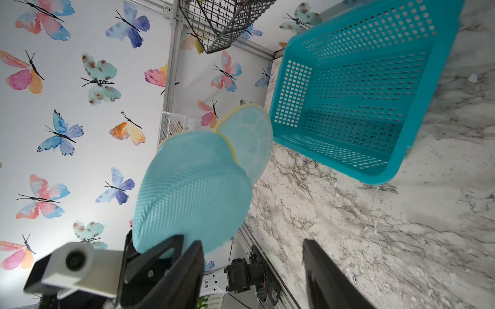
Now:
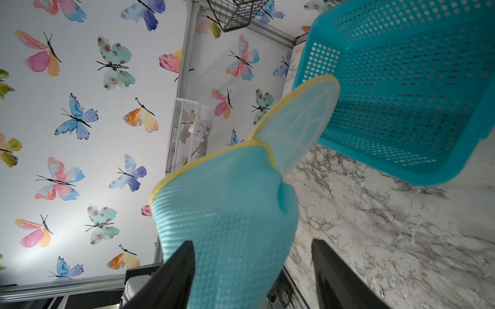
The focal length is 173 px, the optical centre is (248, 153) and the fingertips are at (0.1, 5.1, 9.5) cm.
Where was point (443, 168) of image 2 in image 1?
[386, 169]
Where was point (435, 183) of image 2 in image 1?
[382, 182]
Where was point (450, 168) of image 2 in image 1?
[391, 170]
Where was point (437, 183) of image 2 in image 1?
[383, 182]
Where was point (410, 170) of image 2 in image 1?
[363, 172]
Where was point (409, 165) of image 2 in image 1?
[365, 167]
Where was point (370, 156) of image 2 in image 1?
[335, 161]
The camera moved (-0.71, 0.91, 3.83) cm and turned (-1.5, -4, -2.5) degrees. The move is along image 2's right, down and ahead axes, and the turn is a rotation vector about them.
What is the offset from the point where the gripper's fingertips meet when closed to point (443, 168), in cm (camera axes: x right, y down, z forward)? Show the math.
Match in image 1: (386, 169)
Lens distortion: small
Without the rotation = (386, 169) rotated by (1.5, 4, 2.5) degrees = (406, 172)
Parallax in x = 406 - 443 = -37 px
Pixels from centre = 406 - 248 = 158 px
Depth = (focal length * move right - pixels from centre * move ahead) / parallax = (173 * (-0.71) - 158 * 3.83) / (-37) = (-122.83 - 605.14) / (-37) = -727.97 / (-37) = 19.7 cm
Right of the camera = (x - centre x) * depth / focal length = (443 - 248) * 19.7 / 173 = 22.2 cm
Down from the camera = (y - centre y) * depth / focal length = (168 - 153) * 19.7 / 173 = 1.7 cm
Offset = (right, down, depth) - fingertips = (22.2, 1.7, 19.7) - (0.1, 5.1, 9.5) = (22.1, -3.4, 10.2) cm
Between the fingers? no
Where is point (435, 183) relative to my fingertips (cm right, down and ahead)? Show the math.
Match in image 1: (382, 182)
Lens distortion: small
Without the rotation = (382, 182) rotated by (1.5, 4, 2.5) degrees = (400, 185)
Parallax in x = 400 - 435 = -35 px
Pixels from centre = 400 - 248 = 152 px
Depth = (focal length * move right - pixels from centre * move ahead) / parallax = (173 * (-0.71) - 152 * 3.83) / (-35) = (-122.83 - 582.16) / (-35) = -704.99 / (-35) = 20.1 cm
Right of the camera: about 21.7 cm
Down from the camera: about 3.3 cm
Offset = (right, down, depth) - fingertips = (21.7, 3.3, 20.1) - (0.1, 5.1, 9.5) = (21.6, -1.8, 10.6) cm
Between the fingers? no
